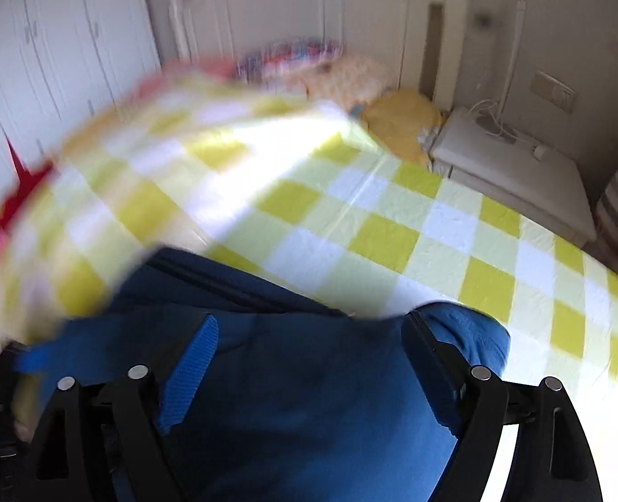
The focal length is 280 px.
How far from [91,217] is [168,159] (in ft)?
0.384

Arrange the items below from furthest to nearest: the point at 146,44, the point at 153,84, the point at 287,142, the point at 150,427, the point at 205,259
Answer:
the point at 146,44 → the point at 153,84 → the point at 287,142 → the point at 205,259 → the point at 150,427

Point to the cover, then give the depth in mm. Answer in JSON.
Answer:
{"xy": [397, 236], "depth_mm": 276}

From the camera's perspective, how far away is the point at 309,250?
27.1 cm

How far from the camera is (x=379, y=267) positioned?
257 mm

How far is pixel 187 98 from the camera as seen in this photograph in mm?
370

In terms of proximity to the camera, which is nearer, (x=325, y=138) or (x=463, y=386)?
(x=463, y=386)

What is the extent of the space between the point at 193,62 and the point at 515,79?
5.008 ft

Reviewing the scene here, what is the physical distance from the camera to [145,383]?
0.212 feet

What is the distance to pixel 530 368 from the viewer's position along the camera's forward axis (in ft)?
0.588

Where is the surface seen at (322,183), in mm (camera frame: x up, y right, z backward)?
(81, 16, -327)

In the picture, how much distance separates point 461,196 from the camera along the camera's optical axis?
0.999 feet

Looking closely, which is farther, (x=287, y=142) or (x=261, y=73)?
(x=261, y=73)

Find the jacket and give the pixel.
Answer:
[307, 398]

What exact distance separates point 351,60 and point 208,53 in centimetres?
98.6

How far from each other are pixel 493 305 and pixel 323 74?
30.90 inches

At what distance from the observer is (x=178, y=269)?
188 mm

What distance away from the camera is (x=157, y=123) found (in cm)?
33.2

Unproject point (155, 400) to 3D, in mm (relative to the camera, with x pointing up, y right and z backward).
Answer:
(-44, -44, -63)
